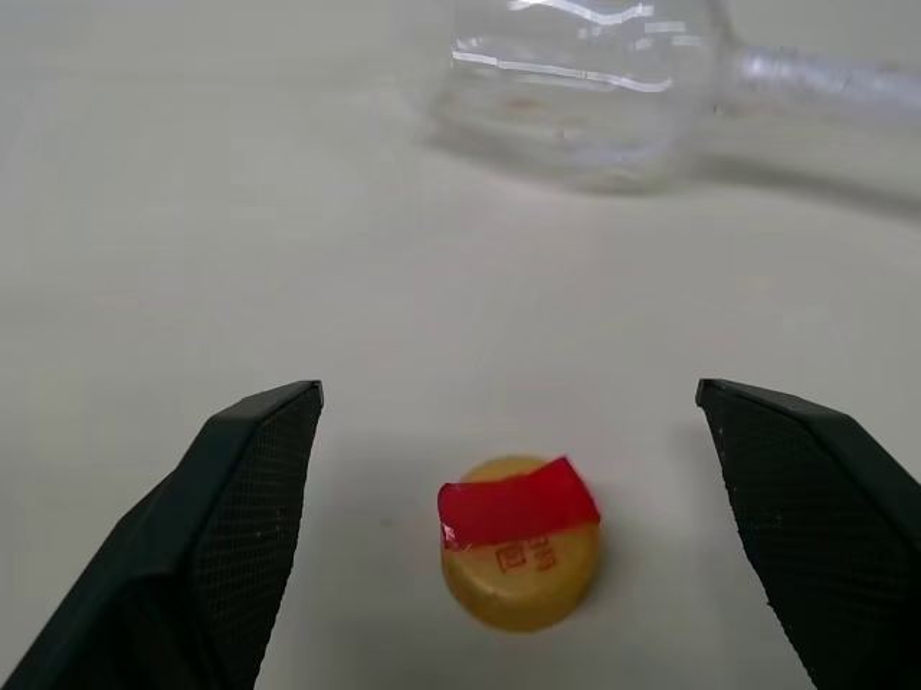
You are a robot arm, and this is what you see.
Question: How wide does the hand have to open to take the yellow-and-red cap? (Unit: metres)
Answer: 0.030

